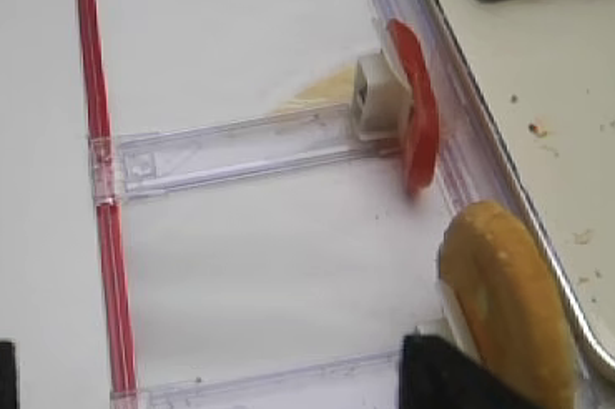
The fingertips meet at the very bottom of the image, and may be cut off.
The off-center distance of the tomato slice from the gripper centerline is 9.3 cm to the right.
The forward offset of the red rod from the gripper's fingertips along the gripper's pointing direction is 22.4 cm.
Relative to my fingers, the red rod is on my left.
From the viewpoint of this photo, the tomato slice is 34.3 cm away.
